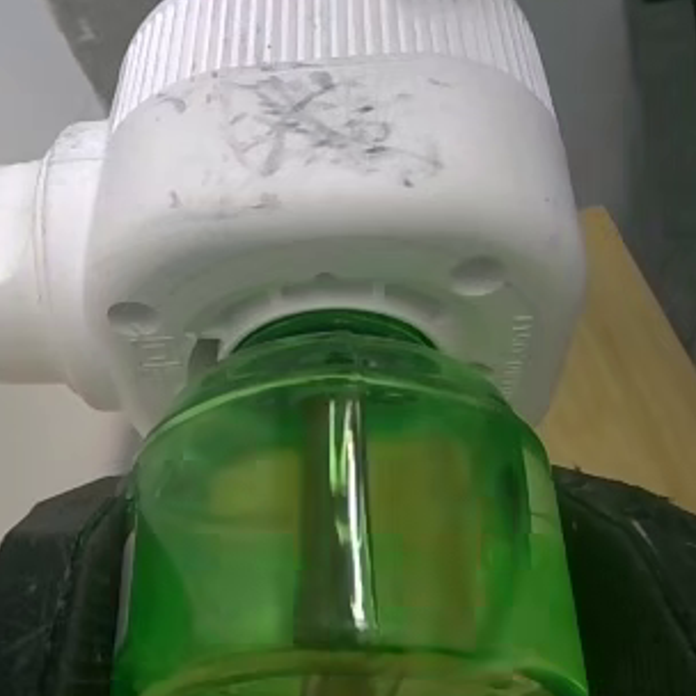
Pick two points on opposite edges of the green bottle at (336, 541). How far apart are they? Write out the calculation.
True size ≈ 3.7 cm
Endpoints: (131, 541), (562, 541)
Size in pixels = 562 − 131 = 431 px
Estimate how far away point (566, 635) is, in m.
0.074
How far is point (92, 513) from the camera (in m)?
0.081
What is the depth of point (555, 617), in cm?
7.3
